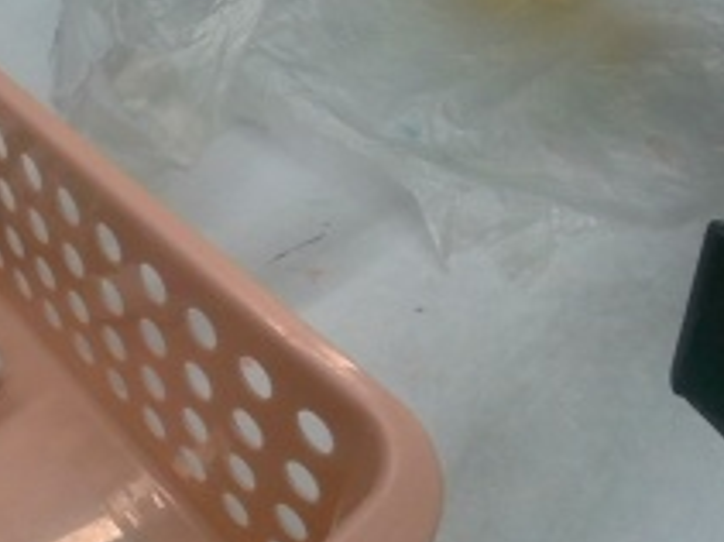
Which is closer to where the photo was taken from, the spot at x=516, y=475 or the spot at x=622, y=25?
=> the spot at x=516, y=475
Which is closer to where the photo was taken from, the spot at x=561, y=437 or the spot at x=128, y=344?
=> the spot at x=128, y=344
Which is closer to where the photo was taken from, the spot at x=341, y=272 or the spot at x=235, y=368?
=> the spot at x=235, y=368
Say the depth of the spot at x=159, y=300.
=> about 0.145 meters
